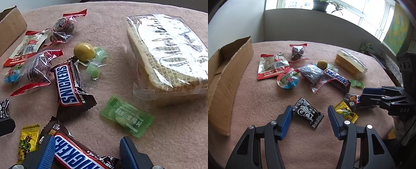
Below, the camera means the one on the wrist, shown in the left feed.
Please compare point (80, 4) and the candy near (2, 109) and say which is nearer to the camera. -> Going with the candy near (2, 109).
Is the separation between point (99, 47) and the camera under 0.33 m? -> yes
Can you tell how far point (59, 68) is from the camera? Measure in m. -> 0.178 m, roughly.
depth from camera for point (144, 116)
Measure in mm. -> 133 mm or so.
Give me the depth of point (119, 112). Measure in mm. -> Around 141 mm.
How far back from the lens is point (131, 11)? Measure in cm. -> Roughly 26.6 cm from the viewpoint.
